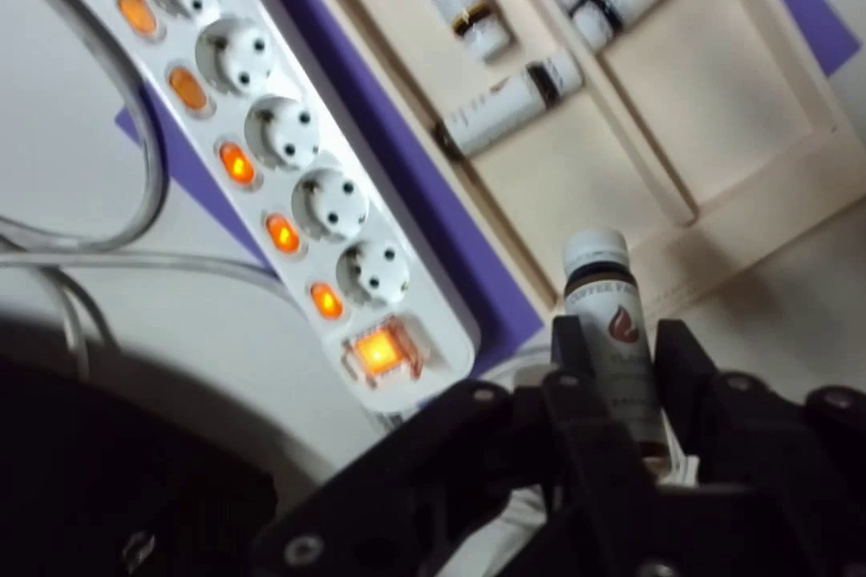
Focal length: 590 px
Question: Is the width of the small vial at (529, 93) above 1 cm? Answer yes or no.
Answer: yes

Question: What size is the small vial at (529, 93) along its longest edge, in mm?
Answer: Maybe 83 mm.

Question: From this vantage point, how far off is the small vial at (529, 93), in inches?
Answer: About 11.9 in from the camera.

